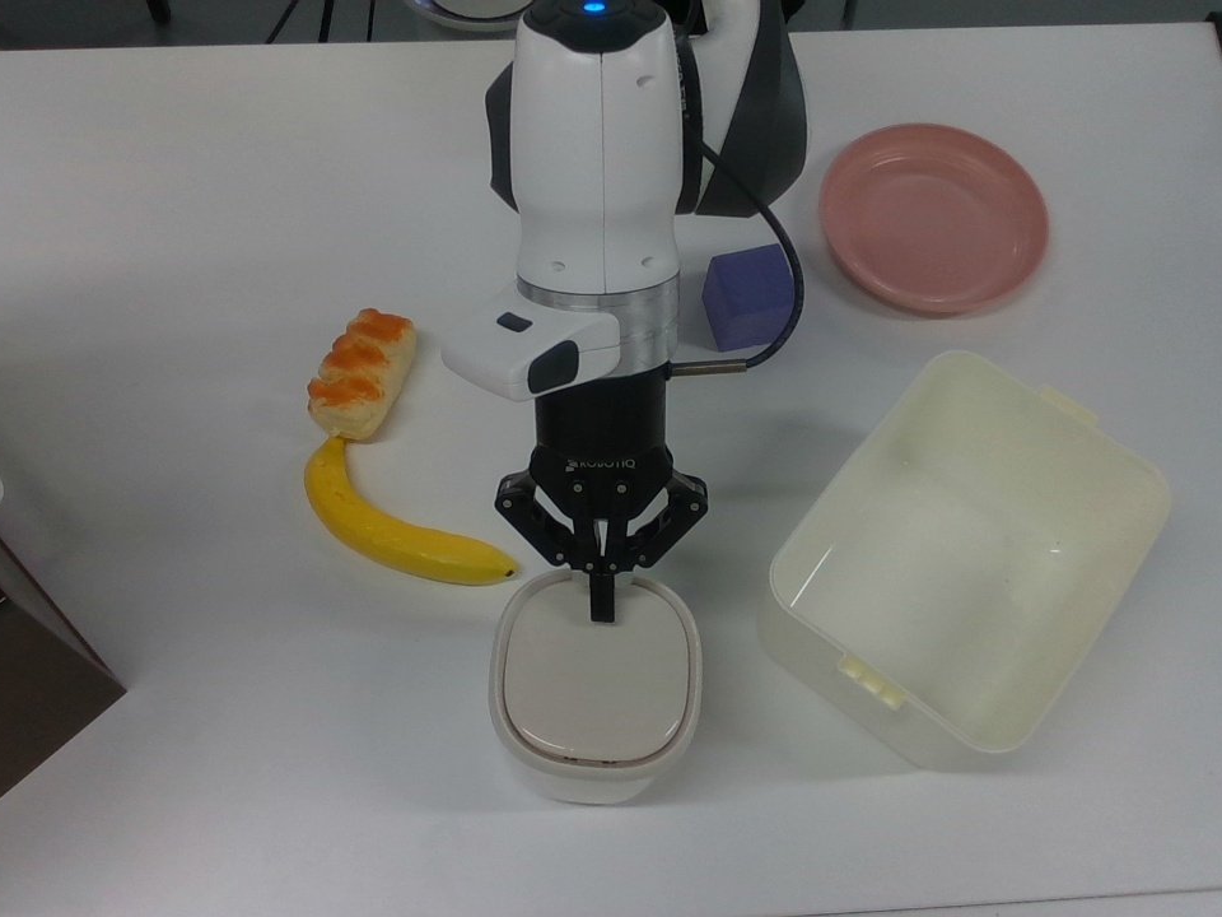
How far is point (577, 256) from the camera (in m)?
0.568
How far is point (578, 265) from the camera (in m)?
0.569
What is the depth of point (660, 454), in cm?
65.3
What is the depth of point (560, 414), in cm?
62.0
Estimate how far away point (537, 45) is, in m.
0.535
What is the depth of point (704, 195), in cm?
65.0
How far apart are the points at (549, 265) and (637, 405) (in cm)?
9.3
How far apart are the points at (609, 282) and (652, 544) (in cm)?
18.0
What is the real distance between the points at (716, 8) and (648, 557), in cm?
32.0
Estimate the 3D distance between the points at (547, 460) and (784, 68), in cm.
25.5
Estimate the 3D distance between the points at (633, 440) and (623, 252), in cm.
10.9
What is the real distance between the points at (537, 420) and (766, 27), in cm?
25.3
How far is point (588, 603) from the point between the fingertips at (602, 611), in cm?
1.6
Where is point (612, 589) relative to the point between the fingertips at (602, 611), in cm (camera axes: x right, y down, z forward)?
0.6, -1.7, -1.7
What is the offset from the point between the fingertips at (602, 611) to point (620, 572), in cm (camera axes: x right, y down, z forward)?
1.0, -2.8, -3.0
